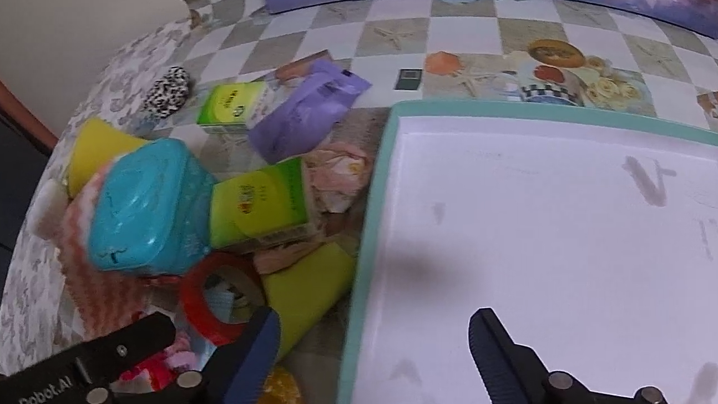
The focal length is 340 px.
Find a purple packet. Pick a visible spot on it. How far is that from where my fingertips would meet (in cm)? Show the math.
Where the fingertips would meet: pixel (373, 314), depth ≈ 12.9 cm
Purple packet: pixel (329, 91), depth ≈ 23.8 cm
Ahead = object depth - fingertip depth = 23.8 - 12.9 = 10.9 cm
Right of the fingertips ≈ -3.1 cm
Down from the fingertips ≈ -13.2 cm
Distance = sqrt(ahead^2 + right^2 + down^2) = sqrt(10.9^2 + (-3.1)^2 + (-13.2)^2) = 17.4 cm
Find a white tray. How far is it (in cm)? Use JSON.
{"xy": [619, 244], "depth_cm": 16.9}
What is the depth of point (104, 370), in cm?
9.6
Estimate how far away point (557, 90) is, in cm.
22.5
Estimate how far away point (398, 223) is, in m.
0.211
